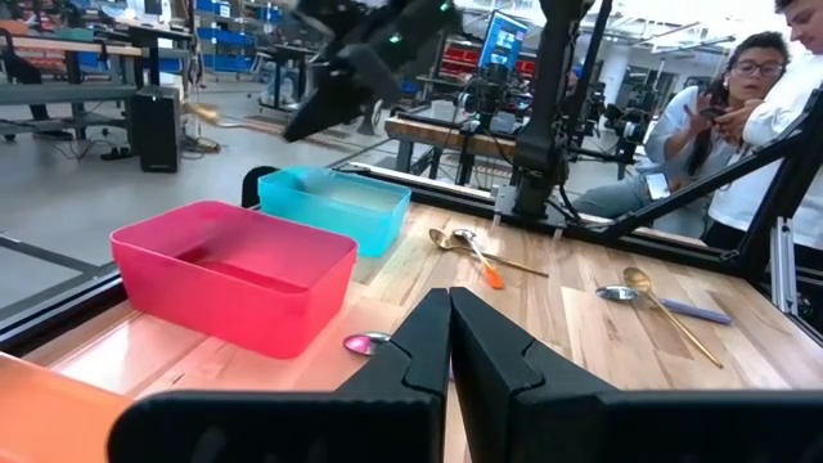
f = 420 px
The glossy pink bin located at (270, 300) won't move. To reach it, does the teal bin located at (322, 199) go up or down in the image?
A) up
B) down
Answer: B
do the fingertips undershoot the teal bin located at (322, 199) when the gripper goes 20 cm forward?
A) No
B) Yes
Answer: B
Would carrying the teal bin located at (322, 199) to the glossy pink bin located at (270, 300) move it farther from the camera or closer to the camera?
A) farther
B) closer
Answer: B
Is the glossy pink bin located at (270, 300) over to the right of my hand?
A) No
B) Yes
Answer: A
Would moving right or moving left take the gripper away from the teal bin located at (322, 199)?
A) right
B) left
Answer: A
